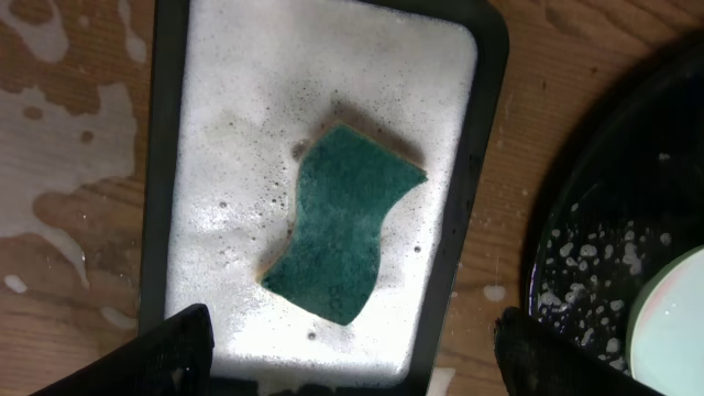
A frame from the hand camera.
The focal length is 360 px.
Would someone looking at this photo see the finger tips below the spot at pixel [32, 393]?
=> No
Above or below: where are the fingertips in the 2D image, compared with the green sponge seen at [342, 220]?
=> Below
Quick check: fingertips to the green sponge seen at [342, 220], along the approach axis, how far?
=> 125 mm
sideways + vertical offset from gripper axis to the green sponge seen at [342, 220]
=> Left by 7 mm and down by 39 mm
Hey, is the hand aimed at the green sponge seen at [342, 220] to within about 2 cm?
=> No
